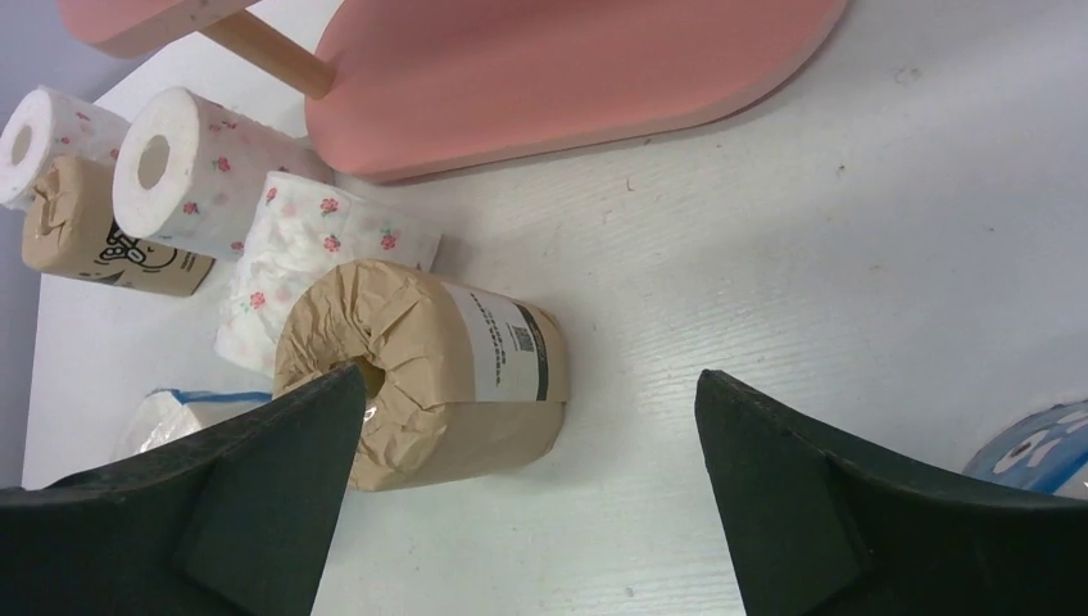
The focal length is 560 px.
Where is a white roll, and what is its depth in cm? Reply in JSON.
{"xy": [202, 153], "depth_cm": 36.2}
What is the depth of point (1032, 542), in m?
0.049
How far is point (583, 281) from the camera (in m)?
0.334
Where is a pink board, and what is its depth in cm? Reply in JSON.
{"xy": [481, 80], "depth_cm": 36.3}
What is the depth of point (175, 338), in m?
0.537
